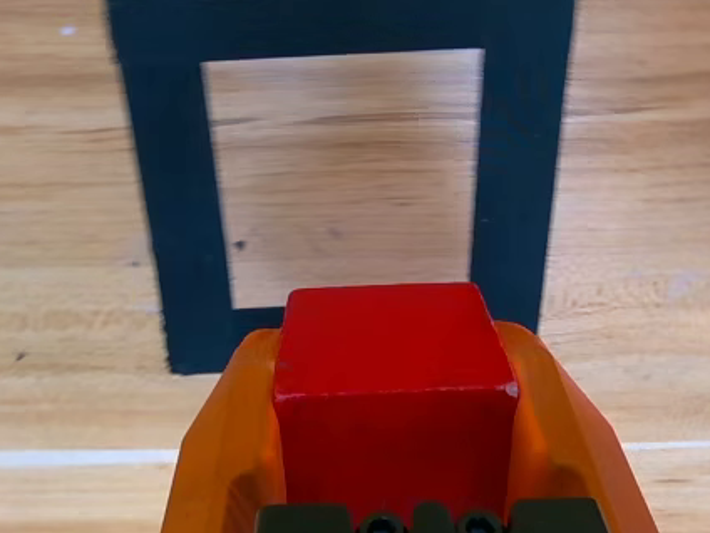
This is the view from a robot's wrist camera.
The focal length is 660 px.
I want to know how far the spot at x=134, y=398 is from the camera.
0.187 meters
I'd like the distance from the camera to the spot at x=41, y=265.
0.171 meters
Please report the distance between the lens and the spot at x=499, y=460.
0.114 meters
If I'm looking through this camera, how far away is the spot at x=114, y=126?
0.157 meters
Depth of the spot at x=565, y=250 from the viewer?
0.169 meters
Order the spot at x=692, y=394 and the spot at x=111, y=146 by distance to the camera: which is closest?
the spot at x=111, y=146
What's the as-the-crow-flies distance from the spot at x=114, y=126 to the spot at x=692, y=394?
0.170 meters
